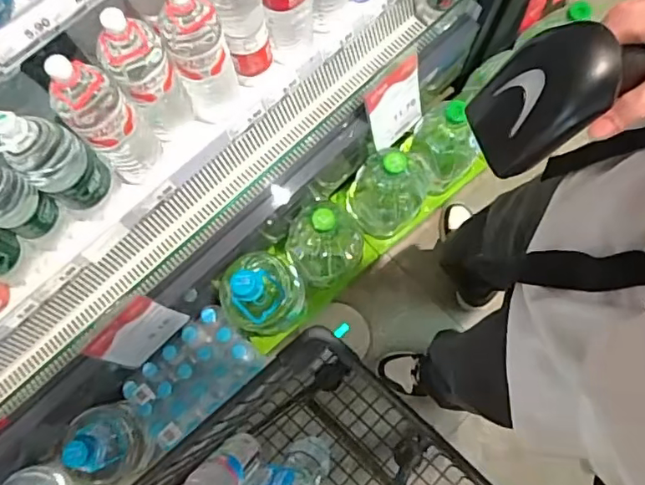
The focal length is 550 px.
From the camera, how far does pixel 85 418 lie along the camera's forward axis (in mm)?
1108

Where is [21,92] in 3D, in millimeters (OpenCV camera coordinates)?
(-458, -228, 834)

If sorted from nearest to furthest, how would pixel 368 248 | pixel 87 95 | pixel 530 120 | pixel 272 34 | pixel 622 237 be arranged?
pixel 530 120 → pixel 622 237 → pixel 87 95 → pixel 272 34 → pixel 368 248

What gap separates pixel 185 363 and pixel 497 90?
0.969 m

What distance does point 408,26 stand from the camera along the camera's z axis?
119.5cm

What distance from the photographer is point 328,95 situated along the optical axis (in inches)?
46.12

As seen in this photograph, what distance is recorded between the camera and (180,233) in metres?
1.111

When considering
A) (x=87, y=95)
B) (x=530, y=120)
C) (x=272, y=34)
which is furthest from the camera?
(x=272, y=34)

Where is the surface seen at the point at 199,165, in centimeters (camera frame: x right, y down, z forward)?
(-24.1, -15.1, 107.4)

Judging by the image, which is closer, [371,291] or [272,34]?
[272,34]

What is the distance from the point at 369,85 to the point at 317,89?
0.439 ft

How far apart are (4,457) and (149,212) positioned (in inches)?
21.43

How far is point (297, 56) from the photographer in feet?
3.599

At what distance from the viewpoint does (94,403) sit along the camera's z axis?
3.822 feet

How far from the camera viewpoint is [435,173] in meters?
1.271

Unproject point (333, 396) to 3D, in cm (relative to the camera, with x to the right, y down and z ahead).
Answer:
(1.8, 25.3, 90.0)

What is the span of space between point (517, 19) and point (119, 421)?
127.1 centimetres

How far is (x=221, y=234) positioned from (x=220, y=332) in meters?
0.216

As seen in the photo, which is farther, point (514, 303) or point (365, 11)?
point (365, 11)

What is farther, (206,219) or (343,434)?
(206,219)

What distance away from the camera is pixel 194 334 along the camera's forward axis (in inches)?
46.71

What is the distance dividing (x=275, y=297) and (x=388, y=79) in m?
0.479

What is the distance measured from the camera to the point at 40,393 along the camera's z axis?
3.280 ft
